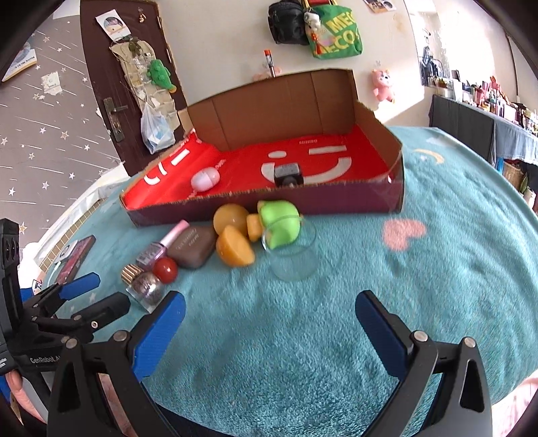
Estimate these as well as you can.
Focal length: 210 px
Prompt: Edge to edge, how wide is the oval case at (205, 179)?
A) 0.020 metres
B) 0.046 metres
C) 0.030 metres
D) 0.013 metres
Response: B

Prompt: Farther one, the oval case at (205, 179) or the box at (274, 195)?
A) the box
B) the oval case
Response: B

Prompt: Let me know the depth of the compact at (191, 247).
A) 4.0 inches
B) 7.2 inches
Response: B

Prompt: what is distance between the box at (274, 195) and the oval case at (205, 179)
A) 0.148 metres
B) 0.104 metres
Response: A

